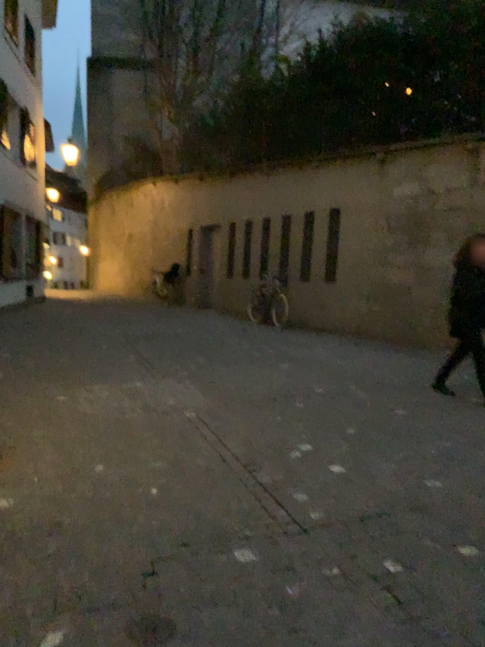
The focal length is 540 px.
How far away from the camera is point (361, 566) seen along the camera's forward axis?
2.51 meters

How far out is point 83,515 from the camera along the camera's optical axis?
2855 millimetres

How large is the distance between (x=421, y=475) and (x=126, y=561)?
2.03 m

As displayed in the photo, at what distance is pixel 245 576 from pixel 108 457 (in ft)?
5.30

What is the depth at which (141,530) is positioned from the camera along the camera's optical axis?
2.73 meters

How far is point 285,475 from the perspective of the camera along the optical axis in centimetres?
351

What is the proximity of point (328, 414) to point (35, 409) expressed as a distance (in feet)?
8.44

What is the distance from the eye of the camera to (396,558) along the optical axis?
2568 mm

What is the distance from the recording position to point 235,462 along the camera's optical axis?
3.69 metres

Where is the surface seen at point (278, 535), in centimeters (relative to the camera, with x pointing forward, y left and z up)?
(275, -19, -112)

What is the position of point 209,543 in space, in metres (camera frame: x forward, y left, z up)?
(2.64, 0.16, -1.11)

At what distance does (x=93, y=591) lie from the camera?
7.23ft

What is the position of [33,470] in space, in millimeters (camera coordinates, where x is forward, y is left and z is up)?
(3428, 1327, -977)

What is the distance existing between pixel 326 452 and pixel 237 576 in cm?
167

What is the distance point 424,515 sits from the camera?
9.82 feet

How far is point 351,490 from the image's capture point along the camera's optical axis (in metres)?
3.30
